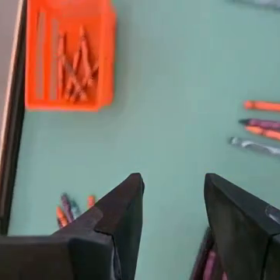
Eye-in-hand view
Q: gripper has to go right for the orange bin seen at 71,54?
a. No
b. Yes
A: a. No
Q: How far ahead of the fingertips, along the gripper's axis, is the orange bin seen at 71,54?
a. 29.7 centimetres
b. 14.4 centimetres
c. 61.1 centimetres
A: a. 29.7 centimetres
